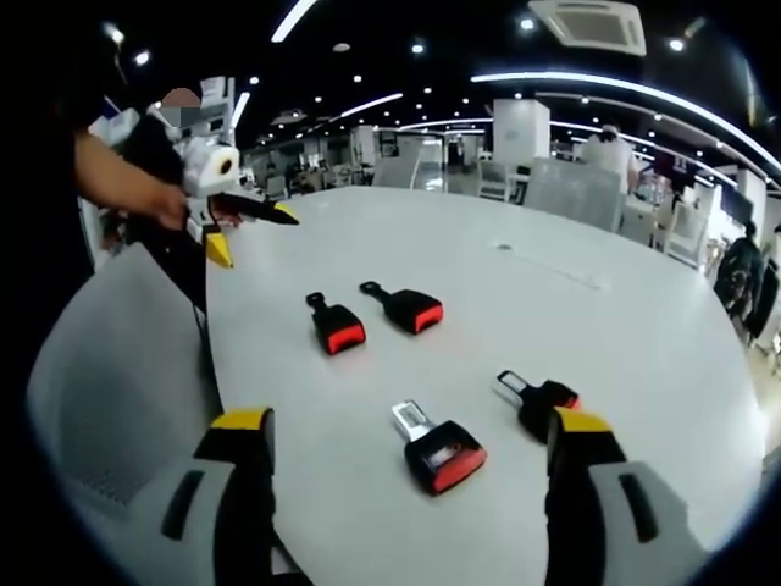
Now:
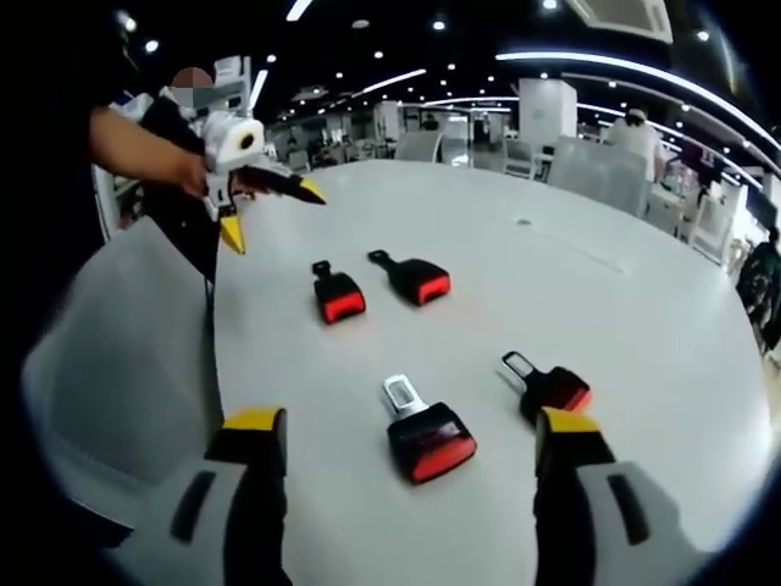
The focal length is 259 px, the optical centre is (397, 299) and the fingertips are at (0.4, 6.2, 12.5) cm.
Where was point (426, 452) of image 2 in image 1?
[443, 465]
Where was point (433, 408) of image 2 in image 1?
[444, 426]
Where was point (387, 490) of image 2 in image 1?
[407, 502]
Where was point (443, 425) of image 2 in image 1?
[455, 440]
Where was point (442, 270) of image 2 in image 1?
[435, 300]
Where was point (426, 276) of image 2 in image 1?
[421, 306]
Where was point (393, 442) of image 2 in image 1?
[410, 460]
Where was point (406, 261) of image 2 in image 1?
[399, 292]
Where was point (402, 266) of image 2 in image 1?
[395, 297]
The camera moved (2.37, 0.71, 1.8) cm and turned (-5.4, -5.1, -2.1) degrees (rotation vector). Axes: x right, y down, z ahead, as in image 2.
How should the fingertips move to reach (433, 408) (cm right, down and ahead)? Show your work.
Match in image 1: (444, 426)
Lens distortion: small
With the camera's turn undone = (444, 426) rotated by (5.4, 5.1, 2.1) degrees = (462, 401)
Shift in x = 462 − 433 = 29 px
Pixels from centre = 462 − 397 = 65 px
Depth = (focal length × move right − pixels from centre × move ahead) / shift = (259 × 2.37 − 65 × 1.8) / 29 = (613.83 − 117) / 29 = 496.83 / 29 = 17.1 cm
Right of the camera ≈ 2.6 cm
Down from the camera ≈ 7.7 cm
Offset = (right, down, depth) − fingertips = (2.6, 7.7, 17.1) − (0.4, 6.2, 12.5) = (2.2, 1.5, 4.6) cm
Between the fingers? no
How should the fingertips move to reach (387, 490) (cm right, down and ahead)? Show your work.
Match in image 1: (407, 502)
Lens distortion: too large to triangulate
Depth ≈ 14.2 cm
Right of the camera ≈ -0.7 cm
Down from the camera ≈ 13.1 cm
Offset = (right, down, depth) − fingertips = (-0.7, 13.1, 14.2) − (0.4, 6.2, 12.5) = (-1.1, 6.9, 1.7) cm
Between the fingers? no
